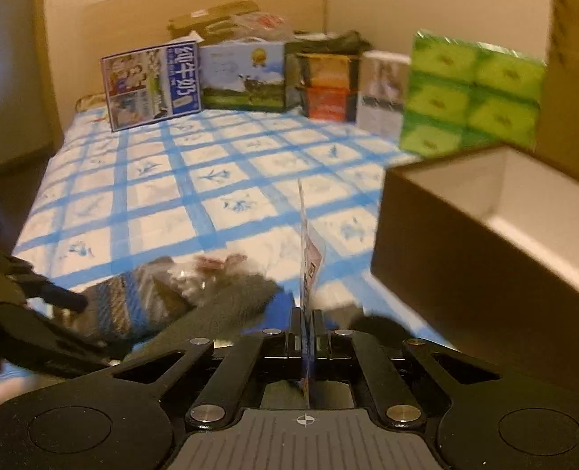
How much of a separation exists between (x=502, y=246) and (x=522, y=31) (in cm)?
106.4

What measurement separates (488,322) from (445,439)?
8.05 inches

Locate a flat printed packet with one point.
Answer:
(309, 258)

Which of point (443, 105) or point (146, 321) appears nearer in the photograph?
point (146, 321)

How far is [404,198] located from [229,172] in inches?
13.96

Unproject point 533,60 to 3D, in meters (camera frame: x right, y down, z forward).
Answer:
(0.405, -0.297, 0.394)

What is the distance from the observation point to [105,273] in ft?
1.111

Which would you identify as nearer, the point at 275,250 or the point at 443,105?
the point at 275,250

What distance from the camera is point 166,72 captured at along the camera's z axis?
2.678 feet

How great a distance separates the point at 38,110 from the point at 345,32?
2.268 m

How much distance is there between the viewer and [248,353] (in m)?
0.084

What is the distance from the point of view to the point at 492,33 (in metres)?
0.848

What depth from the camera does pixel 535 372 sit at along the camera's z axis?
0.175m

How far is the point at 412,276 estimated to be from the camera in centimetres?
27.7

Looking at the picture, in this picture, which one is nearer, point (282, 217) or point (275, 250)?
point (275, 250)

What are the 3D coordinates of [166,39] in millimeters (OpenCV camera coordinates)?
(-614, -959, 1373)

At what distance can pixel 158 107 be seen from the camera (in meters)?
0.851

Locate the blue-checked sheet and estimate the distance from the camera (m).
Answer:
[181, 195], 0.484 m

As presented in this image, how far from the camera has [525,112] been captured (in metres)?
0.440
